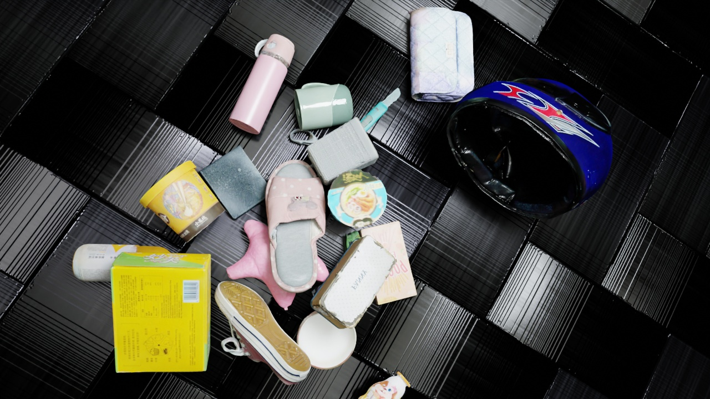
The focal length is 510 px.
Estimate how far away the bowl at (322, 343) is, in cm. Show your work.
Edge pixels: (298, 330), (352, 352)
Real span across the line of sight ≈ 11.4 cm
Span in pixels = sqrt((352 - 298)^2 + (352 - 330)^2) = 58 px
Distance from the camera = focal length * real span / span in pixels = 510 * 11.4 / 58 = 100.2 cm
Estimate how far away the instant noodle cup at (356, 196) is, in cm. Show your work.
Edge pixels: (327, 199), (387, 199)
Real span across the line of sight ≈ 11.7 cm
Span in pixels = 387 - 327 = 60 px
Distance from the camera = focal length * real span / span in pixels = 510 * 11.7 / 60 = 99.5 cm
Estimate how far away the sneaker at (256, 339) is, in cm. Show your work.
Edge pixels: (219, 282), (297, 382)
Real span across the line of sight ≈ 23.4 cm
Span in pixels = sqrt((297 - 219)^2 + (382 - 282)^2) = 127 px
Distance from the camera = focal length * real span / span in pixels = 510 * 23.4 / 127 = 94.0 cm
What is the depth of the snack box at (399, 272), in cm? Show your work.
Edge pixels: (380, 225), (397, 300)
Real span across the line of sight ≈ 15.8 cm
Span in pixels = sqrt((397 - 380)^2 + (300 - 225)^2) = 77 px
Distance from the camera = focal length * real span / span in pixels = 510 * 15.8 / 77 = 104.6 cm
